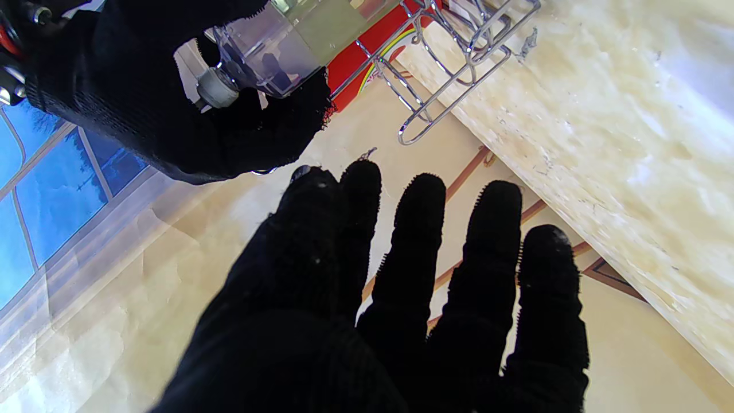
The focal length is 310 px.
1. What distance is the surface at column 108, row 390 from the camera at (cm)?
Roughly 48.0 centimeters
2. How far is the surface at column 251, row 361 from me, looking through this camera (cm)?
Roughly 4.9 centimeters
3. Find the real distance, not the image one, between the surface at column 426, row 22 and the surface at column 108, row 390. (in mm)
Roughly 667 millimeters
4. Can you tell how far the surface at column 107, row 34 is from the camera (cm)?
Roughly 13.7 centimeters
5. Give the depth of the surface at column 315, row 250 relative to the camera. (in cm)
Roughly 6.5 centimeters
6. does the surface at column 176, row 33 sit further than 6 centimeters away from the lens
Yes
